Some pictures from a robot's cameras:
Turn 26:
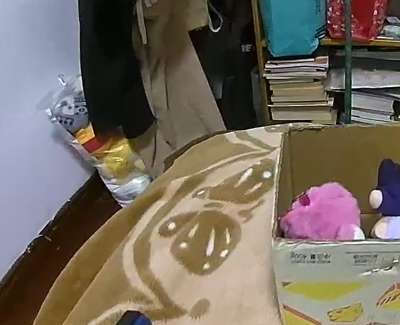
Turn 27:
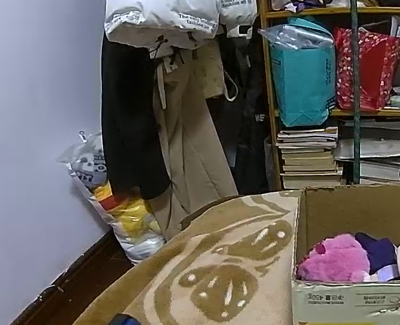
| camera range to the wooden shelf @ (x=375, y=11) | 37 inches |
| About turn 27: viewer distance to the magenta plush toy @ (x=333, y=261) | 10 inches |
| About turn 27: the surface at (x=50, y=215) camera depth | 44 inches |
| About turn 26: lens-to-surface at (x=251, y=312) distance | 12 inches |
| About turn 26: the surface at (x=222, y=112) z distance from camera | 47 inches |
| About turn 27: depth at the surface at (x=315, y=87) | 41 inches |
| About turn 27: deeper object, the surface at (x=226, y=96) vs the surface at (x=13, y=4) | The surface at (x=226, y=96) |
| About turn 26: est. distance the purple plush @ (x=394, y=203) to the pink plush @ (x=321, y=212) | 3 inches |
